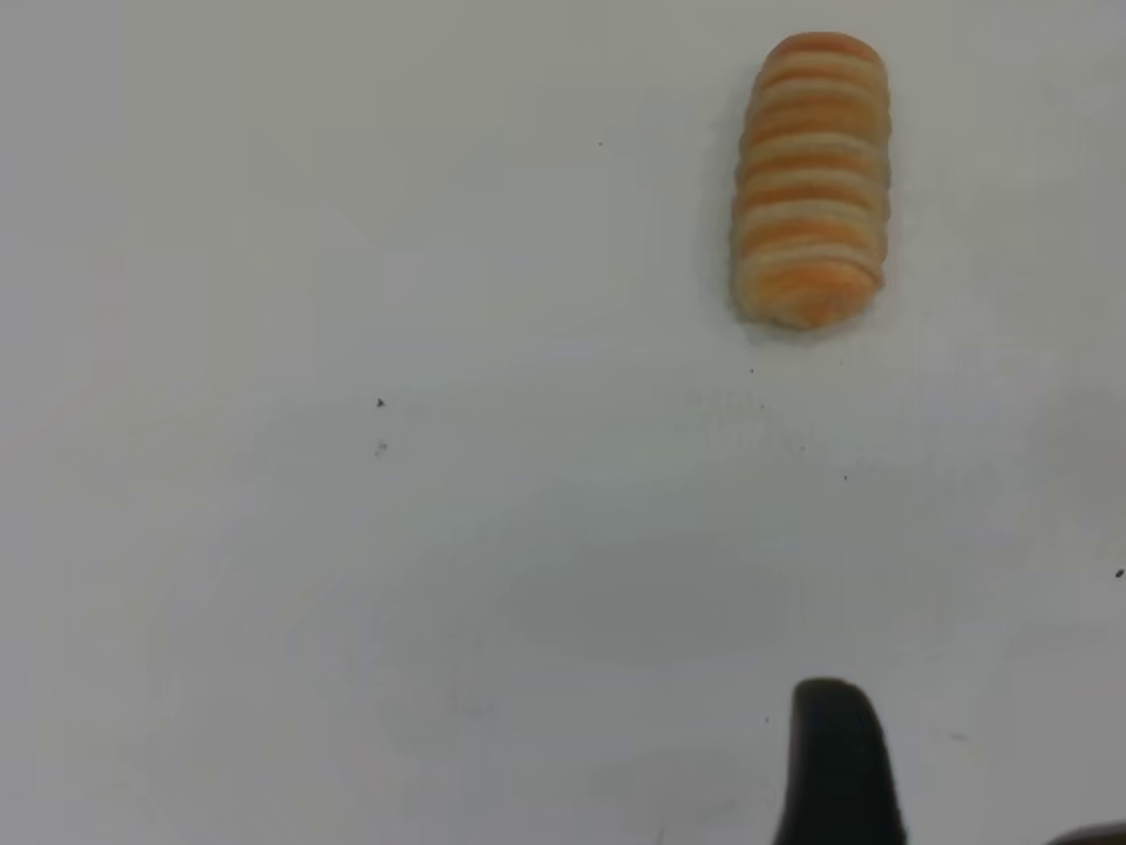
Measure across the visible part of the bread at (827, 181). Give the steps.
Physical size ≈ 6.5 cm
Edges: (737, 179), (889, 183)
Size in the image = √((889 - 737)² + (183 - 179)²) = 152 px
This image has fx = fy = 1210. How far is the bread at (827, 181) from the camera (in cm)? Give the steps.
Distance from the camera = focal length · physical size / size in the image = 1210 · 6.5 / 152 = 51.7 cm
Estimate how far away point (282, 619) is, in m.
0.464
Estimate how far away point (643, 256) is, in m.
0.539
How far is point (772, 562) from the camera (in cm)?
46.9
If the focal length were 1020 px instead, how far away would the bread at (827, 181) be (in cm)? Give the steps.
Distance from the camera = focal length · physical size / size in the image = 1020 · 6.5 / 152 = 43.6 cm
